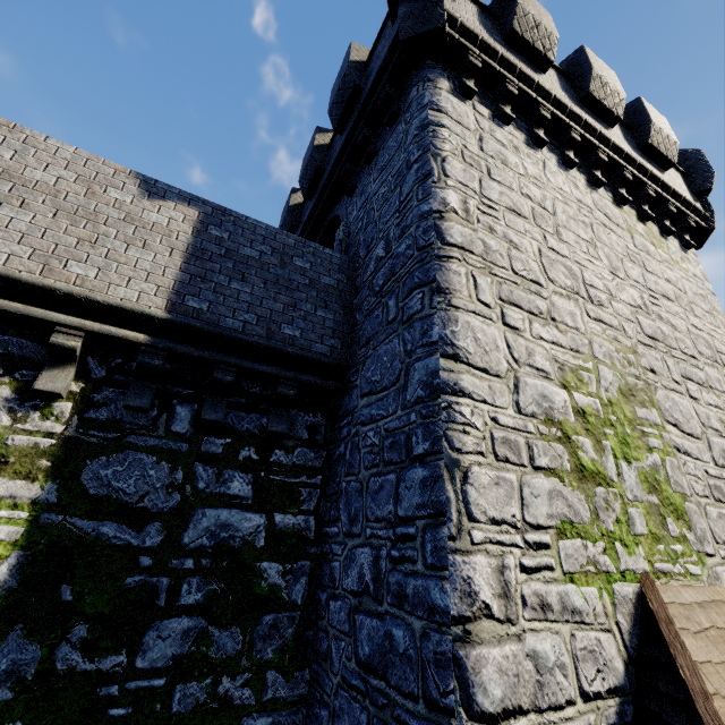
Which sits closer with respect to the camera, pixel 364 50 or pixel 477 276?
pixel 477 276

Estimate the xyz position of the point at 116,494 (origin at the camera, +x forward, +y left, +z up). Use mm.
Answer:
(4684, 3183, -1705)

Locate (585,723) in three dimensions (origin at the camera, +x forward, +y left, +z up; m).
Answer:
(3.21, -1.97, -3.20)

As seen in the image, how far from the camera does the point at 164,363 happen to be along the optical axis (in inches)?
216

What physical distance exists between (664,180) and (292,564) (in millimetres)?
12893

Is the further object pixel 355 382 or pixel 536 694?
pixel 355 382

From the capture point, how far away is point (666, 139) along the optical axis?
10.1 meters

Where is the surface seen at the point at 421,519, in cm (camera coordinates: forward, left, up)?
(364, -60, -157)

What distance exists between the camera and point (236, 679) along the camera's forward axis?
455 cm

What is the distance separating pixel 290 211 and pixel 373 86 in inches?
229

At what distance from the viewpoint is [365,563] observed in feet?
14.3

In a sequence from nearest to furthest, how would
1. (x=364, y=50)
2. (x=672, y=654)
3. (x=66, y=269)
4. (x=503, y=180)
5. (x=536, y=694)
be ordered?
(x=536, y=694) < (x=672, y=654) < (x=66, y=269) < (x=503, y=180) < (x=364, y=50)

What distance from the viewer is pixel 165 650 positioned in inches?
171

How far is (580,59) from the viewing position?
9.27 metres

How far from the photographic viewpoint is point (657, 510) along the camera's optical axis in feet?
16.1

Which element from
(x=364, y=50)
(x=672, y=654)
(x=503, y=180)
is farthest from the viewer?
(x=364, y=50)

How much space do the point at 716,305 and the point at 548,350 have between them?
8138mm

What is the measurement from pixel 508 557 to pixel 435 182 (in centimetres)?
512

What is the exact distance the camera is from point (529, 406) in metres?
4.50

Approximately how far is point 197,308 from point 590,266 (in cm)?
704

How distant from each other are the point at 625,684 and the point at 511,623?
1554 millimetres

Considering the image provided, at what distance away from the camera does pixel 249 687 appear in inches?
180

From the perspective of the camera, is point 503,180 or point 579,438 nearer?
point 579,438
